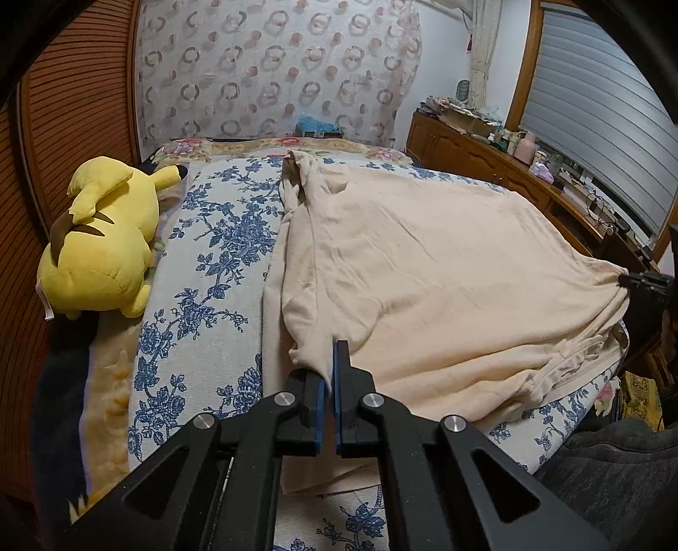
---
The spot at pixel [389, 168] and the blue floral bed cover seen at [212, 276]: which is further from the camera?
spot at pixel [389, 168]

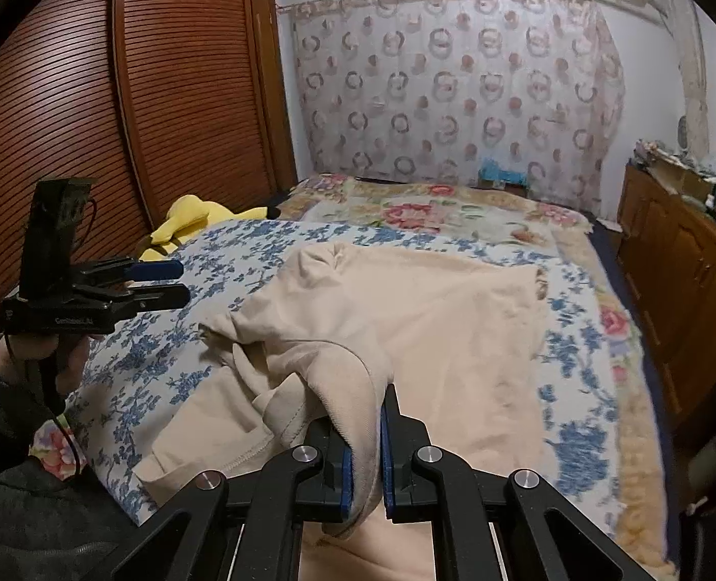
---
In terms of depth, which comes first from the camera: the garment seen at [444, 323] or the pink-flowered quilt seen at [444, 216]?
garment

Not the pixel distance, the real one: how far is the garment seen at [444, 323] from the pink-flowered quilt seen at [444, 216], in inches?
39.2

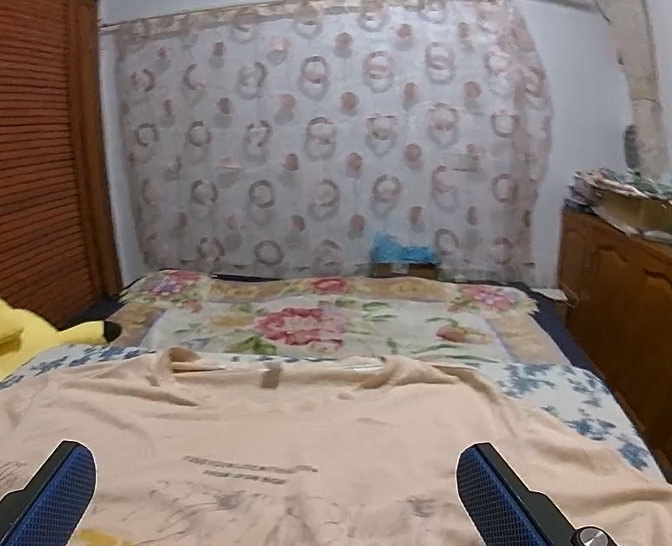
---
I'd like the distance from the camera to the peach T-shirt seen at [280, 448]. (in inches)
10.6

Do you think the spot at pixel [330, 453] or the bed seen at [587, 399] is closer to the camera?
spot at pixel [330, 453]

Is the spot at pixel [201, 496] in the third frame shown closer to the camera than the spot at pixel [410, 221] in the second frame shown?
yes

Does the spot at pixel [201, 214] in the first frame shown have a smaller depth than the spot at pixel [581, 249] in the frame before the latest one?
yes

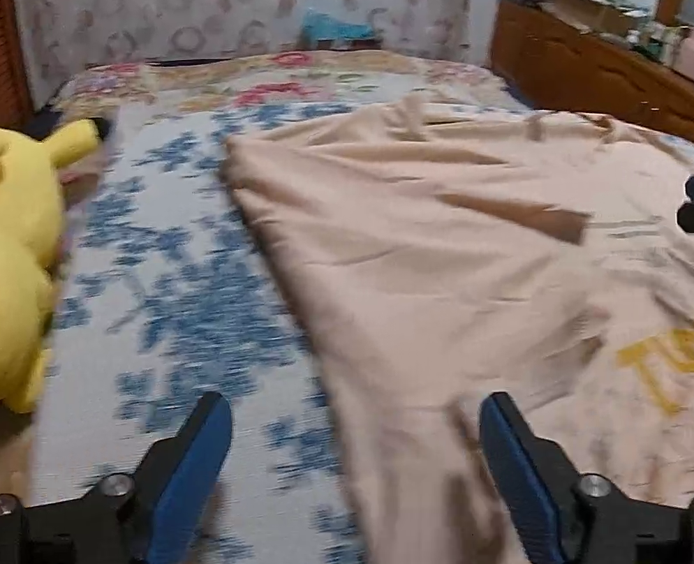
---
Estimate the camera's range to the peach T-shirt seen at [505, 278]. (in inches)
7.9

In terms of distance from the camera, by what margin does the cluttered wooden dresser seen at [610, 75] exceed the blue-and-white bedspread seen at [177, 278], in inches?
44.7

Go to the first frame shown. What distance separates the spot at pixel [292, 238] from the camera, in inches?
7.5

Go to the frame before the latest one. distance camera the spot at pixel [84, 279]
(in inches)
52.3

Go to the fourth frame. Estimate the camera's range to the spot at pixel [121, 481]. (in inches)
2.8

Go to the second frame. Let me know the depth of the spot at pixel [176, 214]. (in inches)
30.6

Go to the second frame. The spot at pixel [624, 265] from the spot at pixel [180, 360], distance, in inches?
85.3

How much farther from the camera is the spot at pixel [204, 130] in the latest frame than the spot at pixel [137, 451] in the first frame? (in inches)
8.0

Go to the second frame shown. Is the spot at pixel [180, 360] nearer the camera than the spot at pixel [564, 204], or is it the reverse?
spot at pixel [180, 360]

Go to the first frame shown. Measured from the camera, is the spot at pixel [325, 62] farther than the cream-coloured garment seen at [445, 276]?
yes

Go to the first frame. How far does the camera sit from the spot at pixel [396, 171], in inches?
15.7

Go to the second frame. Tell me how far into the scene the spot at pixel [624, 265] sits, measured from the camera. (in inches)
56.4

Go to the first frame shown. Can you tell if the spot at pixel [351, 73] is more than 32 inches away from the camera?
yes

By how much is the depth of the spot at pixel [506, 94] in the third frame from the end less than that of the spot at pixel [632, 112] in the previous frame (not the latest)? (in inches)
13.0

